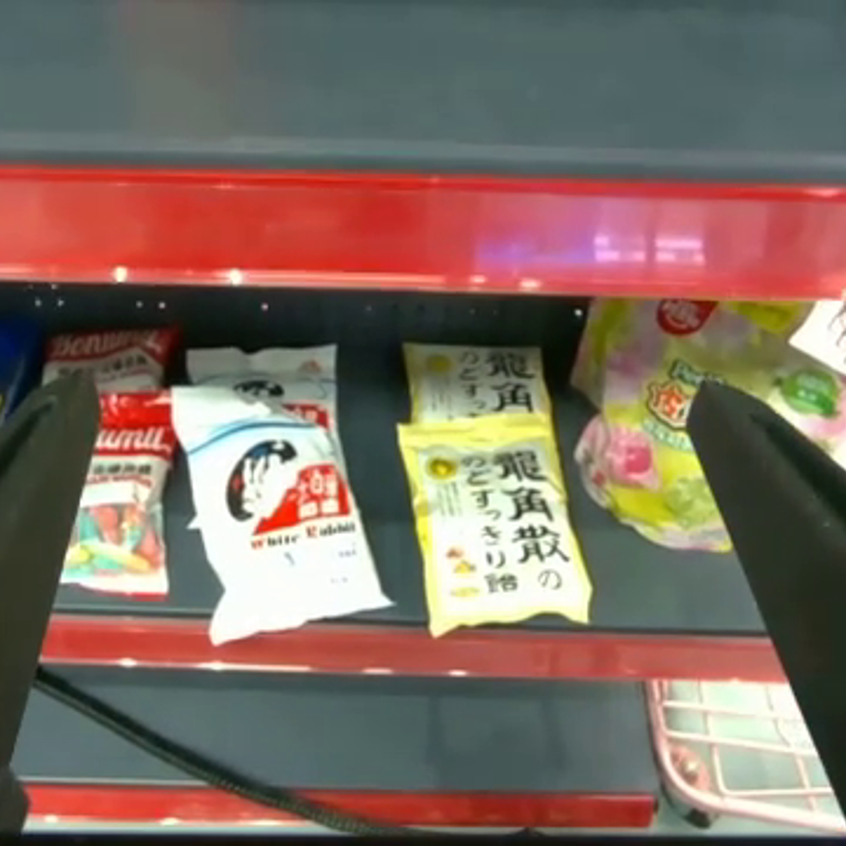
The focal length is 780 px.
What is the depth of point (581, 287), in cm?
23.9
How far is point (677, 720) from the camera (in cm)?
75.4
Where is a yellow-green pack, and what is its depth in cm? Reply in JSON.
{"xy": [508, 574], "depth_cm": 50.1}
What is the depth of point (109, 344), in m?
0.610
